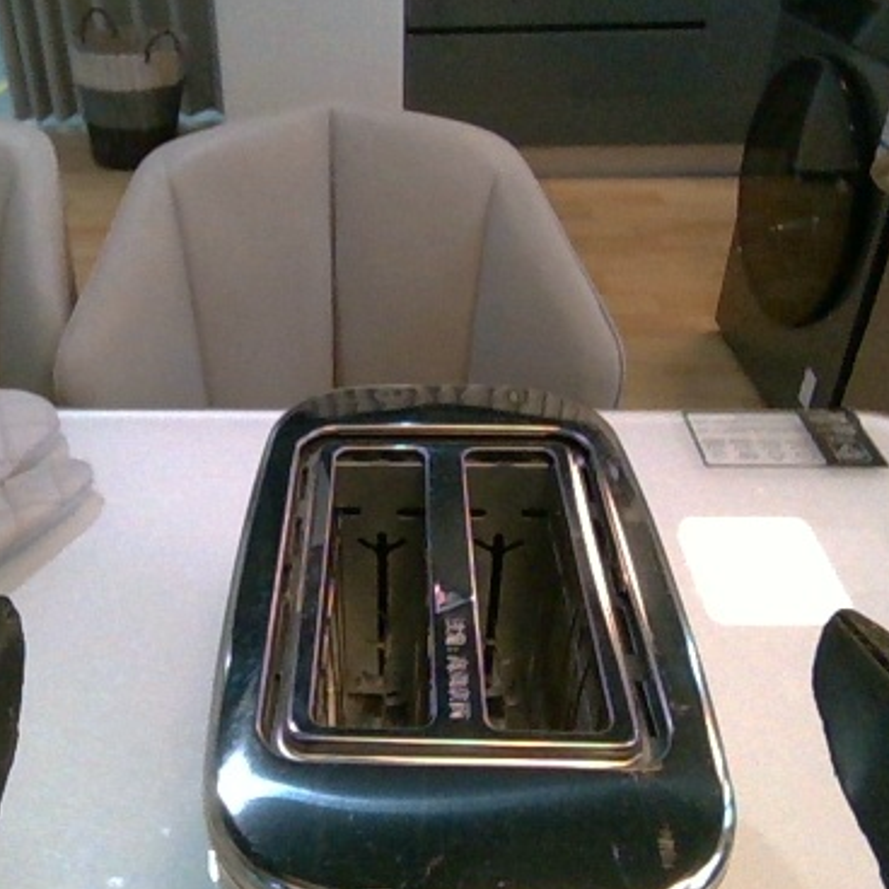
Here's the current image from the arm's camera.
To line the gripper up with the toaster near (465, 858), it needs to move 0.025 m right.
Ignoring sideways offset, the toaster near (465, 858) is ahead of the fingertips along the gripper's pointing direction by 0.082 m.
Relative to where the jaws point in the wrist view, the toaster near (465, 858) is 0.153 m down.
